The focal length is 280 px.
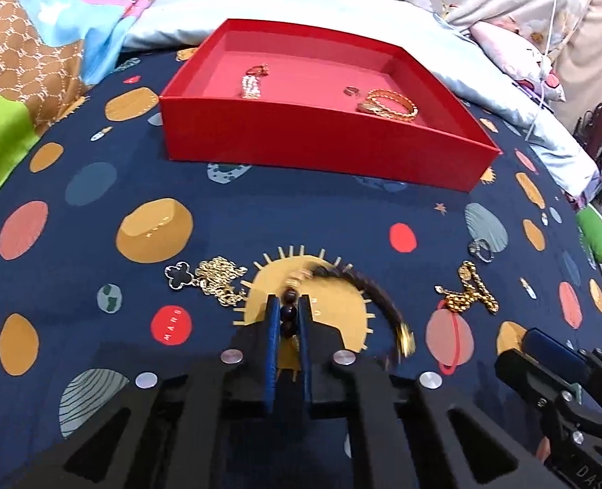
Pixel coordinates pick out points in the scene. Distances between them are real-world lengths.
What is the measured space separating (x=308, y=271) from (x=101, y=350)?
112 mm

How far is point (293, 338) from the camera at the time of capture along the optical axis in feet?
0.40

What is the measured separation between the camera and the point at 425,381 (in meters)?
0.07

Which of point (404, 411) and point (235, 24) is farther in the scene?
point (235, 24)

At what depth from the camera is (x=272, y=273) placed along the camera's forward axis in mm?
140

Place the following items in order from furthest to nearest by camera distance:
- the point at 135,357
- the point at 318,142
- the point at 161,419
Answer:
the point at 318,142
the point at 135,357
the point at 161,419

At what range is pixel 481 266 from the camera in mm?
168

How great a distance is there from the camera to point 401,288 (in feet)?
0.49

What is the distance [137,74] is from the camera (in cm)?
24.0

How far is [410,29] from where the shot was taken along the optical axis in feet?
1.80

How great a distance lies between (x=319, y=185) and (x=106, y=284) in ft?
0.46

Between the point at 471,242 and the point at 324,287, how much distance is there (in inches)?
4.74

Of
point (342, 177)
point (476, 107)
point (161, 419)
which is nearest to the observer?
point (161, 419)

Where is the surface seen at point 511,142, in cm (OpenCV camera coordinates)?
(33.7, -15.4, 32.6)

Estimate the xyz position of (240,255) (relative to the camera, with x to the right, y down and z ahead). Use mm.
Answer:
(-31, 6, 141)

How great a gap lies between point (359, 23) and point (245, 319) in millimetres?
560

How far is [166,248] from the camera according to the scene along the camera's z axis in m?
0.14

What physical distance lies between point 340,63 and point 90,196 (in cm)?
33.8

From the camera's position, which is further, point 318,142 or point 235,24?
point 235,24

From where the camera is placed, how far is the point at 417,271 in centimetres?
15.7

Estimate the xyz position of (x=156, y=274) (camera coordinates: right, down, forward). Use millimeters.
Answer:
(-72, 16, 126)

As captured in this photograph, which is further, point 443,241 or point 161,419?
point 443,241

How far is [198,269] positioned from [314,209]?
76 millimetres
